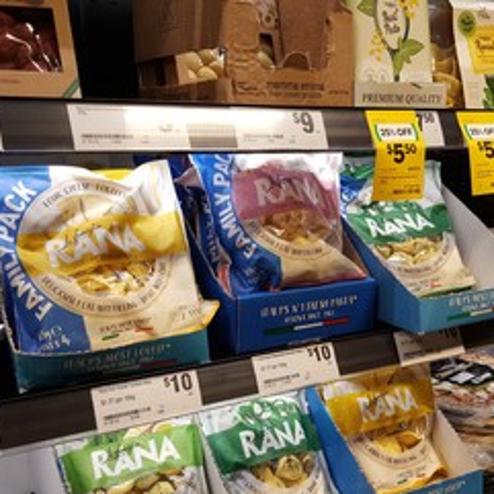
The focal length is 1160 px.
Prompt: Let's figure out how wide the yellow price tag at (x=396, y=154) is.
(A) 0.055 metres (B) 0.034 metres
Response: (A)

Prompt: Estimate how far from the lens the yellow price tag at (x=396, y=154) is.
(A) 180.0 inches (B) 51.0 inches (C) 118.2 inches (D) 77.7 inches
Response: (B)

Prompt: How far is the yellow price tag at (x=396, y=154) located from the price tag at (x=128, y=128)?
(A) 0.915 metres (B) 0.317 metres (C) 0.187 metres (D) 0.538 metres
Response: (B)

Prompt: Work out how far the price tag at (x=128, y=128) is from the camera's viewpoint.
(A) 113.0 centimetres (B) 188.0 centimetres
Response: (A)

